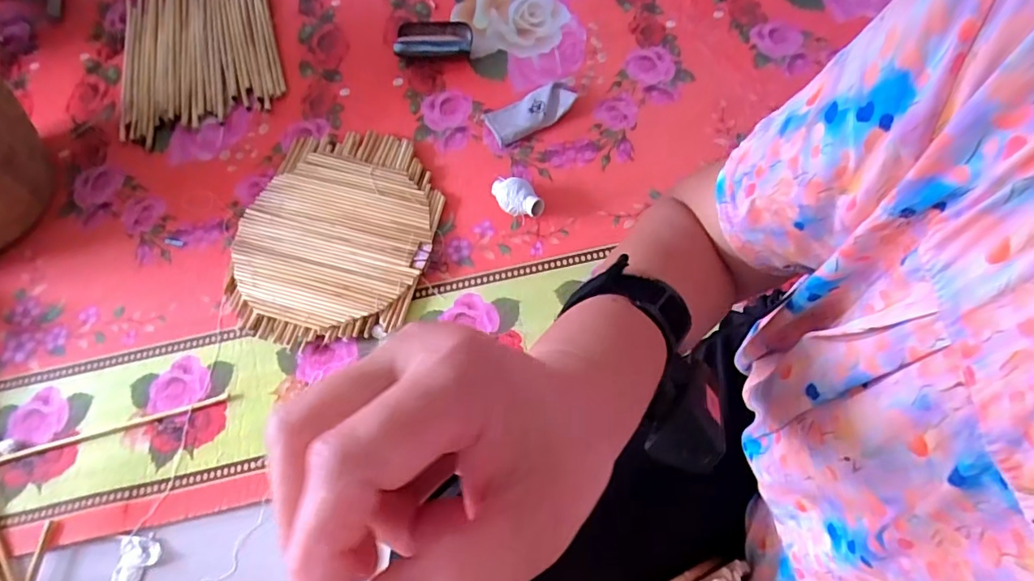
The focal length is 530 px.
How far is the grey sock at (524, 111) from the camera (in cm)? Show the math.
Endpoints: (491, 132), (575, 92)
Actual size ~ 17.7 cm
Size in pixels = sqrt((575 - 491)**2 + (132 - 92)**2) = 93 px
Depth = focal length * actual size / size in pixels = 530 * 17.7 / 93 = 100.9 cm
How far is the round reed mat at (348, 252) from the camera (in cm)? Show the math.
Endpoints: (232, 240), (433, 239)
Actual size ~ 34.1 cm
Size in pixels = sqrt((433 - 232)**2 + (240 - 239)**2) = 201 px
Depth = focal length * actual size / size in pixels = 530 * 34.1 / 201 = 89.9 cm
